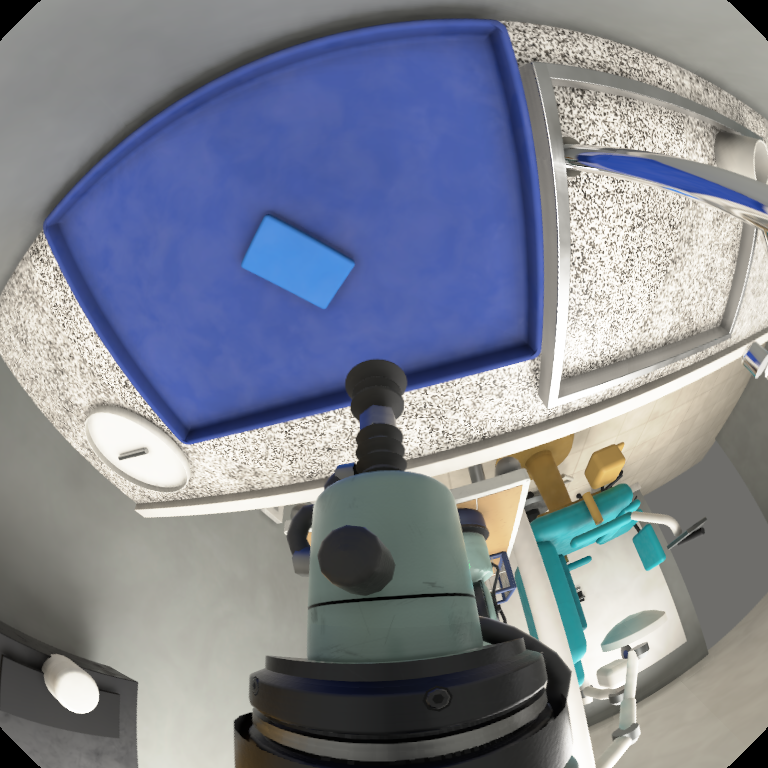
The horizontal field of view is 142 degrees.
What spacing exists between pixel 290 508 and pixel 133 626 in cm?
128.8

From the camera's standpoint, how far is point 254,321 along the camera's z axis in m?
0.32

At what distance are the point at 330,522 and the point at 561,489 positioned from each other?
6.754 ft

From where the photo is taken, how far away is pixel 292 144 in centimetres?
20.8

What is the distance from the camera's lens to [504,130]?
208 millimetres

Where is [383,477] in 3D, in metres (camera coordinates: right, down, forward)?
(0.000, 0.021, 0.069)

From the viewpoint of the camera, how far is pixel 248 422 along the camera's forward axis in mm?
388

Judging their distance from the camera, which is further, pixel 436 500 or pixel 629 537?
pixel 629 537

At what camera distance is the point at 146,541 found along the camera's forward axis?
2.287 feet

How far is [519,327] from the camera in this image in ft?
1.16

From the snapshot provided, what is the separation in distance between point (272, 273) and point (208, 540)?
118.0 centimetres

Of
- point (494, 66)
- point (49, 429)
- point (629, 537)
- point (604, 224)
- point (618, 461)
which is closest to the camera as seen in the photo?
point (494, 66)

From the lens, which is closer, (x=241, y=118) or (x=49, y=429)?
(x=241, y=118)

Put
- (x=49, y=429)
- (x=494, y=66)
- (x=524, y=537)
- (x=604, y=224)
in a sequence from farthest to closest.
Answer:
(x=524, y=537), (x=49, y=429), (x=604, y=224), (x=494, y=66)

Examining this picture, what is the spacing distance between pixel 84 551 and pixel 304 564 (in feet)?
3.13

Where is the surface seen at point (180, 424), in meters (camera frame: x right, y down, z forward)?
(-0.304, 0.060, 0.392)

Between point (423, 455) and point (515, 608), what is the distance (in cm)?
340.2

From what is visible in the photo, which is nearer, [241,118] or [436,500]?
[436,500]

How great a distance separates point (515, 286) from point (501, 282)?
19 mm

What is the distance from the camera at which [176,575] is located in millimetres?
755

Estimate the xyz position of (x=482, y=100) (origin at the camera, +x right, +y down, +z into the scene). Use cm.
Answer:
(9.0, -25.9, 18.9)

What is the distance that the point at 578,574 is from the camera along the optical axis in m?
2.58

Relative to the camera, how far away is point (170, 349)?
32.4 cm
